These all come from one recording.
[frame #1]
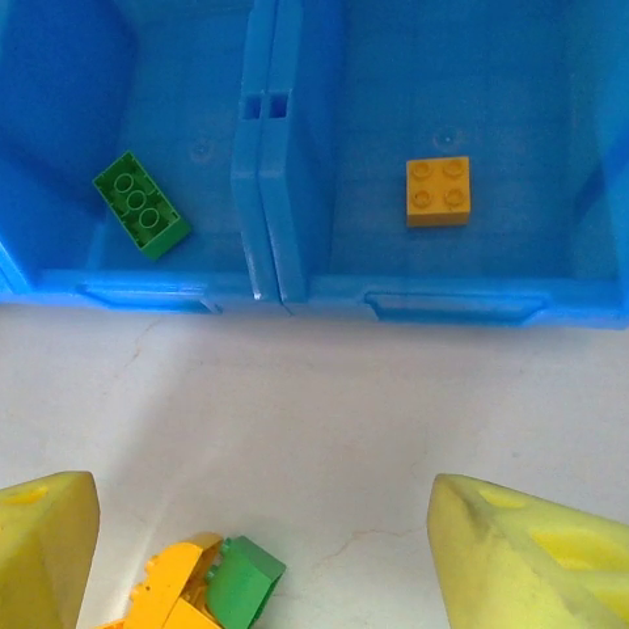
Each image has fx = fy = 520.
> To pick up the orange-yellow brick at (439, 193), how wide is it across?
approximately 3.2 cm
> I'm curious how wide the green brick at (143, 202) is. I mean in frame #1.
approximately 3.2 cm
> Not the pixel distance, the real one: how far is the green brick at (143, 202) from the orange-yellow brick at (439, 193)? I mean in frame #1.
approximately 17.0 cm
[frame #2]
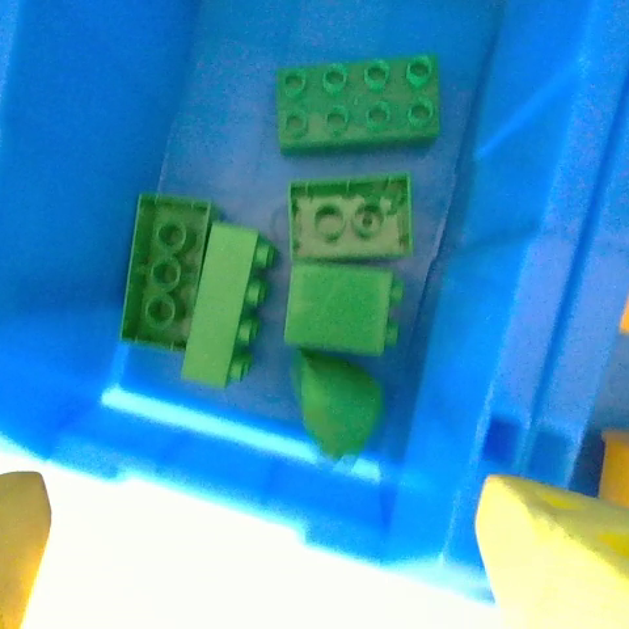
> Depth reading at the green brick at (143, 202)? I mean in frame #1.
approximately 31.3 cm
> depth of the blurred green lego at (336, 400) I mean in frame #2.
approximately 19.3 cm
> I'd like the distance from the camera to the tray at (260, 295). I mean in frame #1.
approximately 24.2 cm
